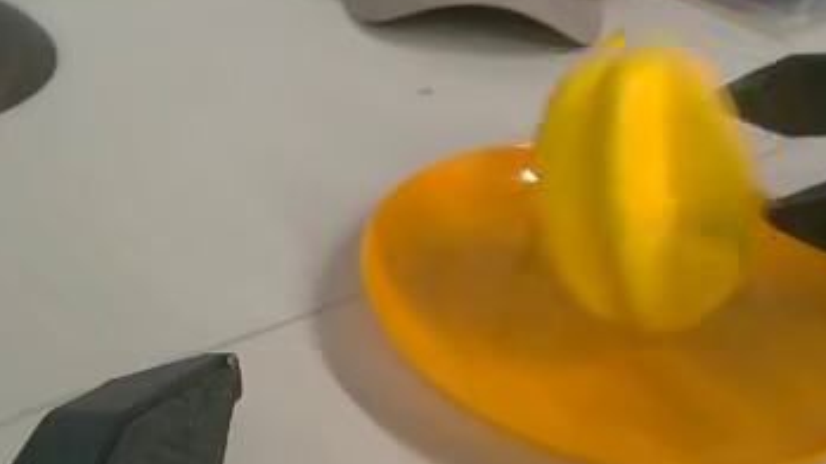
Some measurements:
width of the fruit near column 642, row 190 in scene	2.4 inches
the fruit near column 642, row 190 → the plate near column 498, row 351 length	3.1 inches
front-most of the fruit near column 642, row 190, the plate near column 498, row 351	The fruit
